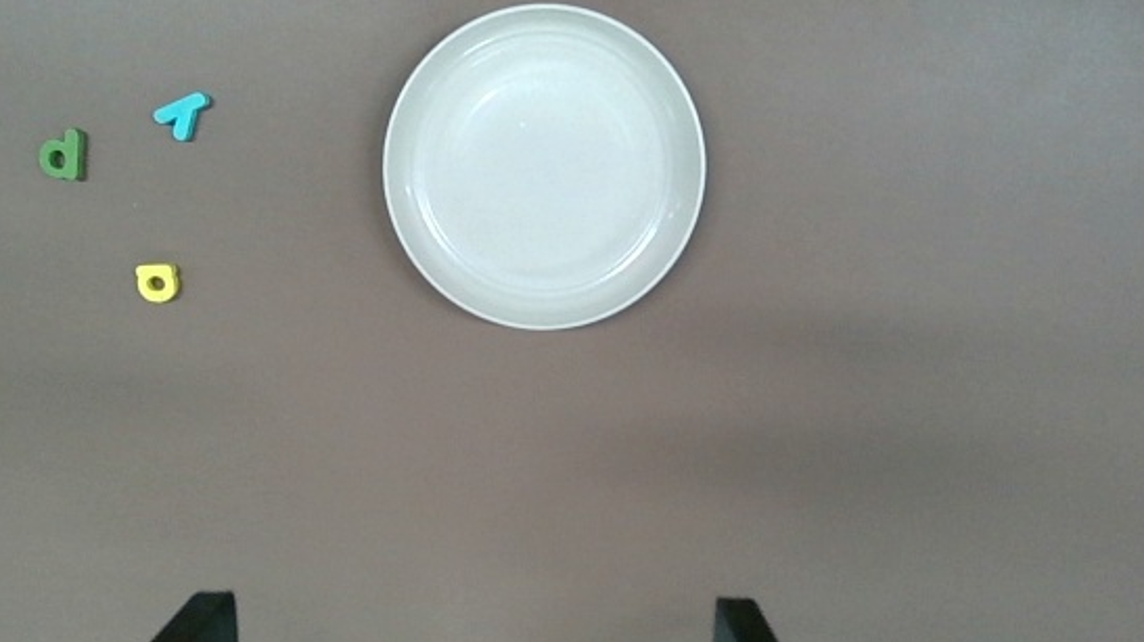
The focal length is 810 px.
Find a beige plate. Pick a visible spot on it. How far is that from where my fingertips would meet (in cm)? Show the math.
Where the fingertips would meet: pixel (483, 615), depth ≈ 16.4 cm
Beige plate: pixel (546, 164), depth ≈ 51.7 cm
Forward = object depth − fingertip depth = 51.7 − 16.4 = 35.3 cm
Right of the fingertips ≈ 1.7 cm
Down from the fingertips ≈ -16.0 cm
Distance = √(forward² + right² + down²) = √(35.3² + 1.7² + (-16.0)²) = 38.8 cm
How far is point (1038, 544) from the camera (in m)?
0.592
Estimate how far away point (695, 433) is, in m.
0.569
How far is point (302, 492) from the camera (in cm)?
57.8
